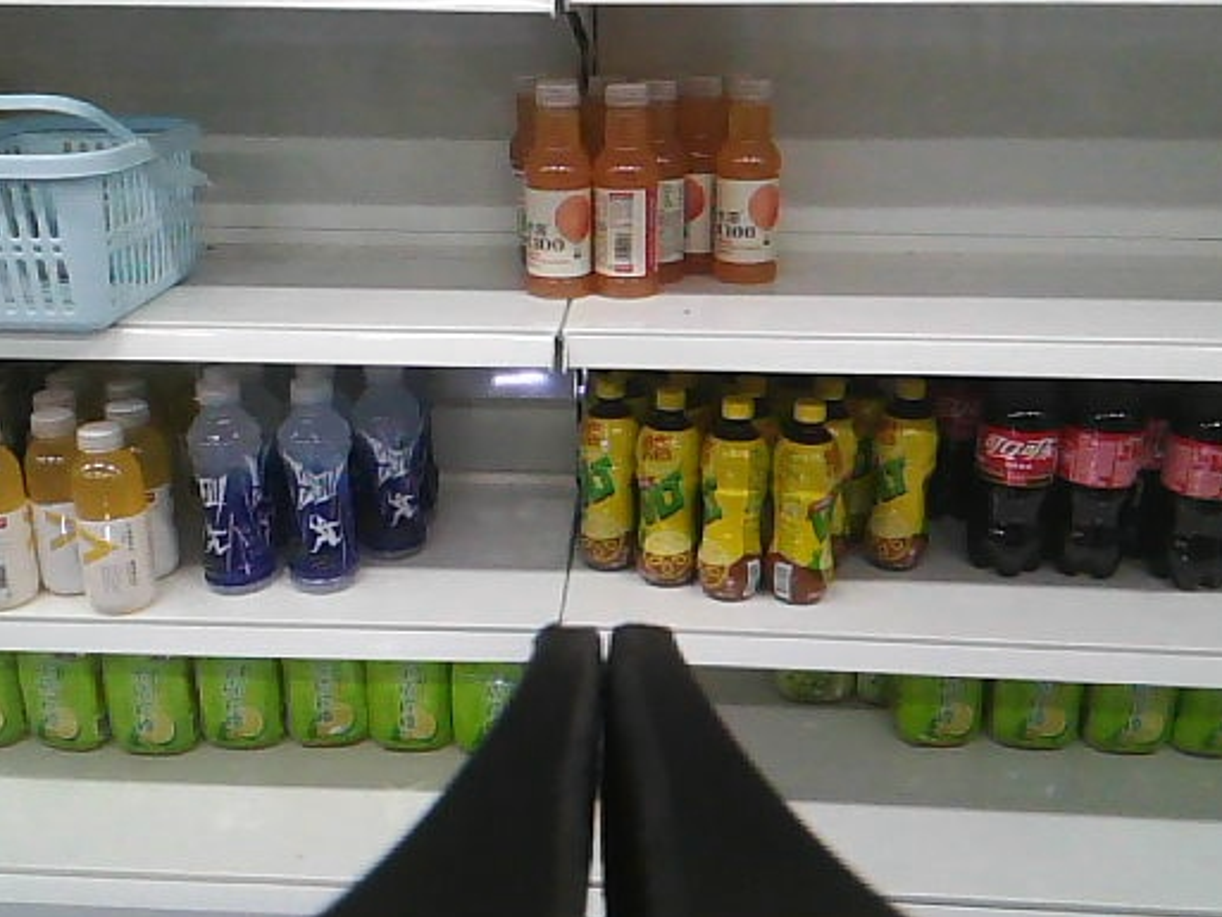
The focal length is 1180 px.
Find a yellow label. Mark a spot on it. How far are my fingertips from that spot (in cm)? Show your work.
Where the fingertips would meet: at (601, 715), depth ~ 12.0 cm
Yellow label: at (806, 468), depth ~ 111.8 cm
Forward = object depth - fingertip depth = 111.8 - 12.0 = 99.8 cm
Right of the fingertips ~ 19.5 cm
Down from the fingertips ~ 1.4 cm
Distance = sqrt(forward**2 + right**2 + down**2) = sqrt(99.8**2 + 19.5**2 + 1.4**2) = 101.7 cm
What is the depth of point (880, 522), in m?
1.221
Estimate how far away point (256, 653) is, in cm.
114.7
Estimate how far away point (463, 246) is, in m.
1.325
